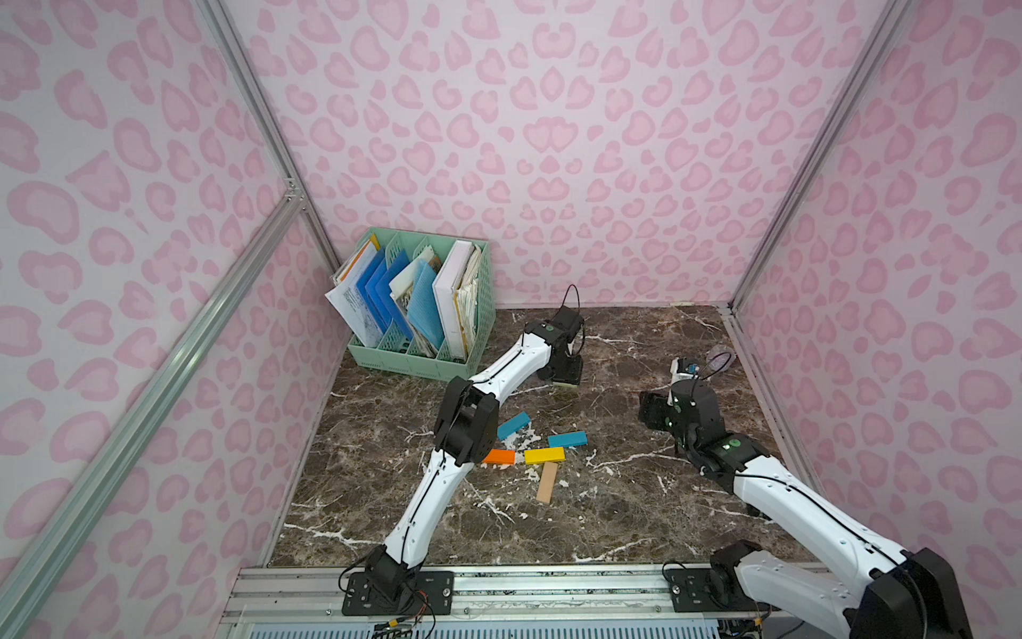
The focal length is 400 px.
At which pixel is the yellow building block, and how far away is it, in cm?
(555, 454), 91.6 cm
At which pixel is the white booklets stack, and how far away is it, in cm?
(455, 280), 93.8 cm
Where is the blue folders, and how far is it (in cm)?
(374, 284), 98.1 cm
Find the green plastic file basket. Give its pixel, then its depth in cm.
(417, 303), 92.5 cm
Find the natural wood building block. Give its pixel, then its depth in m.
(545, 492), 0.870 m
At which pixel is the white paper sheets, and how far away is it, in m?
(343, 294), 0.938 m
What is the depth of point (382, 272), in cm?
100.9
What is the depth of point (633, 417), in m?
0.991
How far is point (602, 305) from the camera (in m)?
1.252
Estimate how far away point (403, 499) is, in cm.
86.7
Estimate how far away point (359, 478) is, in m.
0.903
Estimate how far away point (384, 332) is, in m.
1.078
